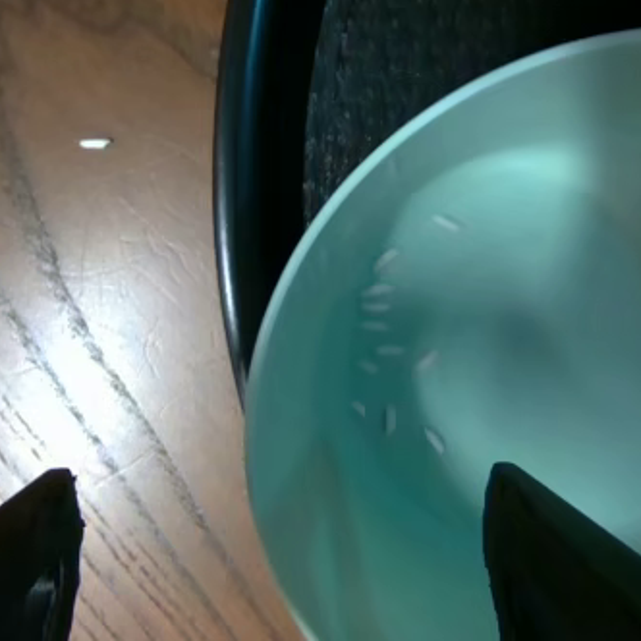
The forward distance from the fingertips along the gripper's axis to the pale mint bowl seen at 589,300 is 2.0 inches.
To aim the arm at the pale mint bowl seen at 589,300, jog it 2.6 inches to the right and 0.5 inches up.
